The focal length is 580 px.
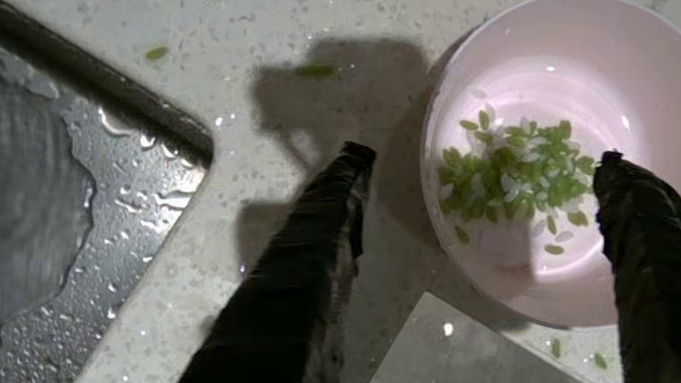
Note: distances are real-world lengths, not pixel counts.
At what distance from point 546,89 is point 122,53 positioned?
0.184 meters

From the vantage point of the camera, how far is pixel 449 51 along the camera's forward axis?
260 mm

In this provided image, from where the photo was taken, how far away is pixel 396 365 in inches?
9.84

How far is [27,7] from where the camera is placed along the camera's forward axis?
0.840ft

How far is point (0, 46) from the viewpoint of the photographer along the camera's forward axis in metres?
0.465

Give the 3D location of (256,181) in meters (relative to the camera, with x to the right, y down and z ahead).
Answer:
(-0.034, -0.004, 0.254)

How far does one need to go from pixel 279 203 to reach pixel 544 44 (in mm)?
134

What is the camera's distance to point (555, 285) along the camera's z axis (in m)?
0.245

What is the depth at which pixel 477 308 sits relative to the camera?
25.2cm

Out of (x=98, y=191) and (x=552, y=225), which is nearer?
(x=552, y=225)

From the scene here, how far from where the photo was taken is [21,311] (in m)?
0.458

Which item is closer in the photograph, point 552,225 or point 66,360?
point 552,225

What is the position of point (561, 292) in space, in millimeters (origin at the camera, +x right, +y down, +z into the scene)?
(95, 43, 236)

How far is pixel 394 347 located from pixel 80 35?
18.4 cm

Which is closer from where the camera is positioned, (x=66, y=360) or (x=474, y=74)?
(x=474, y=74)

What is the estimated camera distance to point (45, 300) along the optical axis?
1.506 feet

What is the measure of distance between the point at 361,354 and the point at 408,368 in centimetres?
2.2

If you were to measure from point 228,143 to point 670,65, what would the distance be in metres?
0.188

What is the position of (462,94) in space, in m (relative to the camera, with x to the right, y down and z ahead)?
(0.055, -0.043, 0.255)

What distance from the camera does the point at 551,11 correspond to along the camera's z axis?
0.227 m

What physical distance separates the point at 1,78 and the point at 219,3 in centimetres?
28.3
